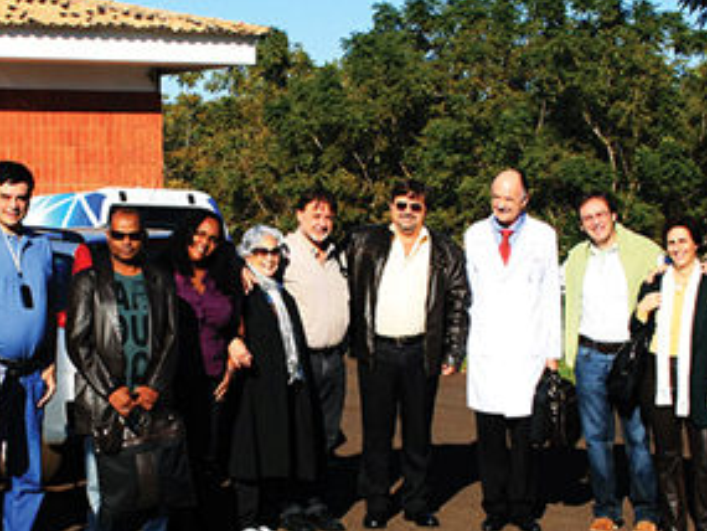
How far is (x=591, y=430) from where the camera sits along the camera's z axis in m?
7.62

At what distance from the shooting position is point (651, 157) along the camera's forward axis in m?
28.8

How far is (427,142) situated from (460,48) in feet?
11.5

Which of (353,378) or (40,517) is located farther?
(353,378)

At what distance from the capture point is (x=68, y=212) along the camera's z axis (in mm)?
11884

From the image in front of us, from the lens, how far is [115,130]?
20284mm

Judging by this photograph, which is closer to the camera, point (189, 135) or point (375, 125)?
point (375, 125)

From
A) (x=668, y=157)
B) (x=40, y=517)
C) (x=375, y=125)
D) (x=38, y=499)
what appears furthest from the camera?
(x=375, y=125)

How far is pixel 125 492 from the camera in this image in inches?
245

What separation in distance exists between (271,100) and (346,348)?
104 ft

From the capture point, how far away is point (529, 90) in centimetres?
3229

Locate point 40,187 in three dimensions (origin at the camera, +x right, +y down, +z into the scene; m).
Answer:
(-4.69, -1.18, 19.61)

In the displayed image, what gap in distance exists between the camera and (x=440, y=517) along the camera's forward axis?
794cm

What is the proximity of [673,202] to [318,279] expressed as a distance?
22809mm

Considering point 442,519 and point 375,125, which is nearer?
point 442,519

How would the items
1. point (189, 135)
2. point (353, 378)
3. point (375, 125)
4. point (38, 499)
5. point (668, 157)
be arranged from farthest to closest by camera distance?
1. point (189, 135)
2. point (375, 125)
3. point (668, 157)
4. point (353, 378)
5. point (38, 499)

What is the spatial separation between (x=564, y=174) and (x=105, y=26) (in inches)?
488

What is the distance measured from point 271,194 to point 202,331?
31.7 meters

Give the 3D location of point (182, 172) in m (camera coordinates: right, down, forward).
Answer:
(-5.98, -3.24, 45.97)

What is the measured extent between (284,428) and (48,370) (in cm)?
143

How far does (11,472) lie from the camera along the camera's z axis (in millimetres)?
6251

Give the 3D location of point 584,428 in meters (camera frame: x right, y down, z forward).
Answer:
(1.32, 0.94, 7.68)

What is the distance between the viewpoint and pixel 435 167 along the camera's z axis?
31.9 meters
